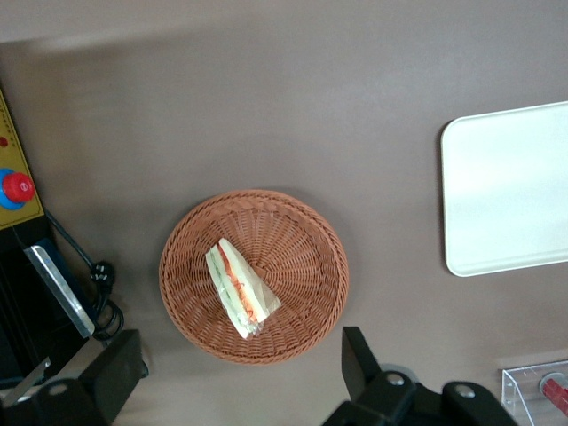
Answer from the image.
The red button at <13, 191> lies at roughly 18 in from the camera.
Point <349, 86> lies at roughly 20 in from the camera.
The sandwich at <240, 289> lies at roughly 19 in from the camera.
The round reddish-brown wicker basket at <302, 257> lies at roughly 22 in from the camera.
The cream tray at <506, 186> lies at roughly 22 in from the camera.
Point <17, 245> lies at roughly 19 in from the camera.
